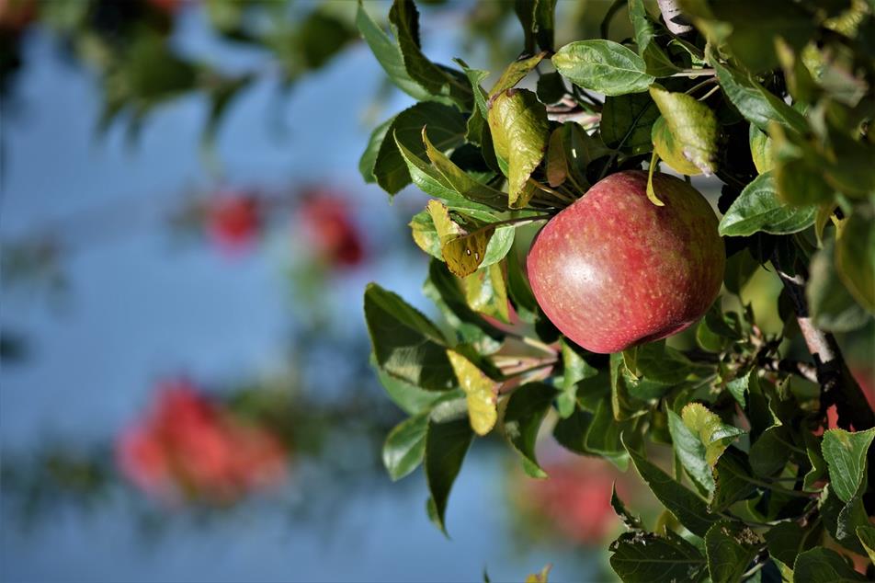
Looking at the green leaf located at (518, 139) and the dark green leaf located at (444, 462), the one further back is the dark green leaf.
Width-wise, the red apple located at (629, 262) comes in at 7.4 cm.
The direct distance between the red apple located at (629, 262) and the green leaf located at (518, 139) works out to 6.5 cm.
